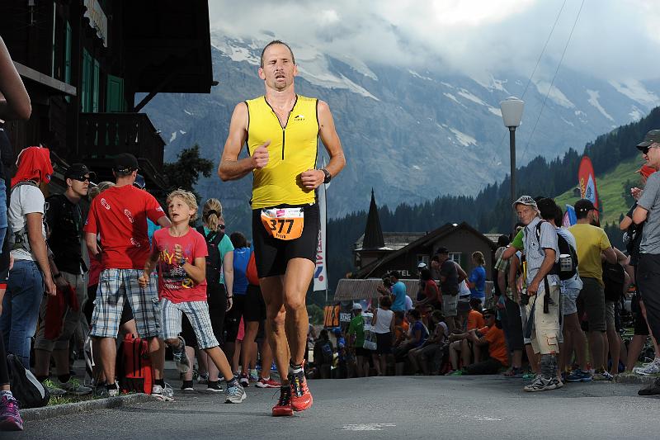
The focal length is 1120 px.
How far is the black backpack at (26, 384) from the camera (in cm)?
716.8
